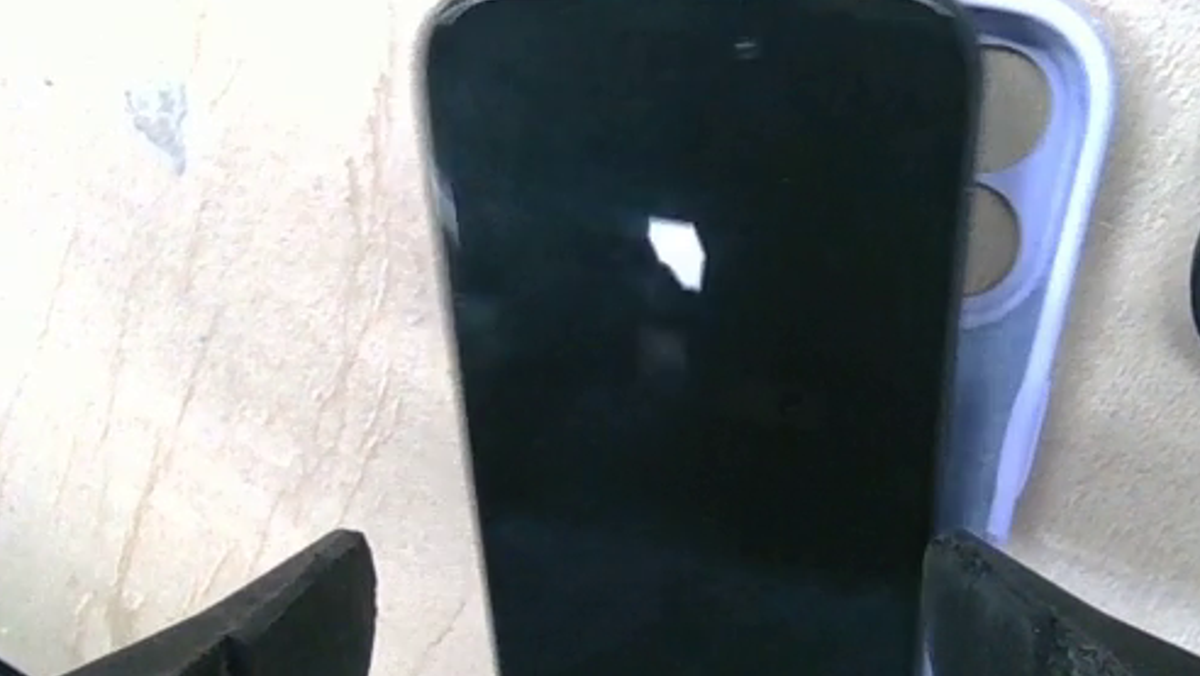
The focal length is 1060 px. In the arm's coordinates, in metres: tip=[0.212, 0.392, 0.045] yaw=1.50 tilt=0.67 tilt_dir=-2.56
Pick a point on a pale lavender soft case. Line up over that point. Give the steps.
Pale lavender soft case: pixel (1035, 257)
Spot straight below the gripper: (688, 516)
Error right in the picture: about 0.043 m
Error up in the picture: about 0.039 m
Picture right, in the arm's axes = (cos(yaw), sin(yaw)) = (cos(1.50), sin(1.50)) = (0.071, 0.997)
Picture up, in the arm's axes = (-sin(yaw), cos(yaw)) = (-0.997, 0.071)
Move = error right * picture right + error up * picture up = 0.043 * (0.071, 0.997) + 0.039 * (-0.997, 0.071) = (-0.036, 0.046) m
Target = tip + move = (0.212, 0.392) + (-0.036, 0.046) = (0.176, 0.438) m
Distance to move = sqrt((-0.036)^2 + 0.046^2) = 0.058 m
Lined up to begin with (within 0.02 m)? 0.058 >= 0.02, so no
